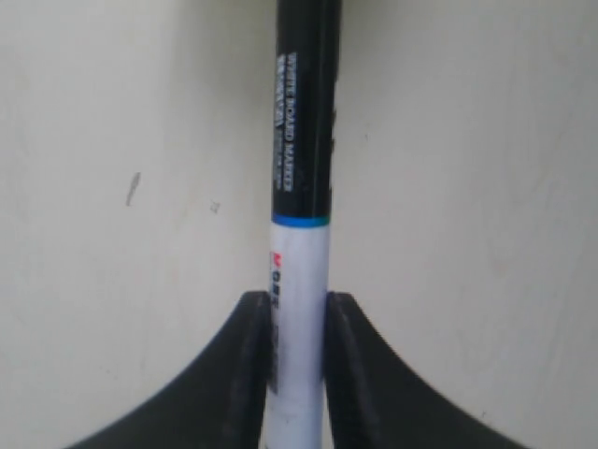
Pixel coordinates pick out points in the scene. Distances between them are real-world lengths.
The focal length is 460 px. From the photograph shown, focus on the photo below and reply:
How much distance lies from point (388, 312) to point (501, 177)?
2.57 inches

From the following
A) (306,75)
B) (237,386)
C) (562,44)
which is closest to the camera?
(237,386)

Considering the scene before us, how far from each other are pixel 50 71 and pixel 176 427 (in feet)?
0.500

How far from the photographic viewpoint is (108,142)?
0.173 m

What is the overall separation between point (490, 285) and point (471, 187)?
38 mm

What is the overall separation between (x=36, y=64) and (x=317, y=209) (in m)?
0.130

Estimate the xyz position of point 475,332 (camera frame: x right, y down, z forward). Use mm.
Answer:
(68, 49, 177)

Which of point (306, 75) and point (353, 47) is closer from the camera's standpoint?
point (306, 75)

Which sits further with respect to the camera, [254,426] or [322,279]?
[322,279]

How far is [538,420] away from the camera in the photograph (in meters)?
0.181

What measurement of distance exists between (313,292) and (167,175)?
0.290 feet

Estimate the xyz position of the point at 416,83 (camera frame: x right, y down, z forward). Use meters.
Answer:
(0.042, -0.042, 0.164)

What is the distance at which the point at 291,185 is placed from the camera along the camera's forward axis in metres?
0.104

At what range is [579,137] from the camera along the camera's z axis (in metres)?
0.163

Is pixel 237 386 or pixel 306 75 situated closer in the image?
pixel 237 386

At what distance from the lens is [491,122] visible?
0.539 feet

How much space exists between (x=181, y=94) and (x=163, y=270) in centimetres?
6.7

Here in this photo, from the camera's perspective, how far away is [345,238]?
0.570ft

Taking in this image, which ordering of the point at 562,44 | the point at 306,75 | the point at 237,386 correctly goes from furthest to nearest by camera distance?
the point at 562,44 → the point at 306,75 → the point at 237,386

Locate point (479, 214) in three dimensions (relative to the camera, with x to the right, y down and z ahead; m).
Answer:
(0.067, 0.004, 0.170)

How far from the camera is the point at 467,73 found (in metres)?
0.162

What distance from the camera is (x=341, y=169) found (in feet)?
0.557

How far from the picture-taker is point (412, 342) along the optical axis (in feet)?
0.586
